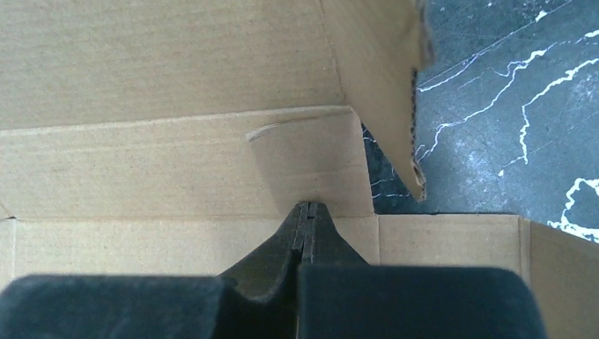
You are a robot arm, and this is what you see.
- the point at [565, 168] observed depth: 129 mm
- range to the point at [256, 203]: 161 mm
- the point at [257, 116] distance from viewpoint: 141 mm
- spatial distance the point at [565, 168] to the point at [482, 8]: 67 mm
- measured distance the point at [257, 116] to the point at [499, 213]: 96 mm
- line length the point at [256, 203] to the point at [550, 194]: 112 mm
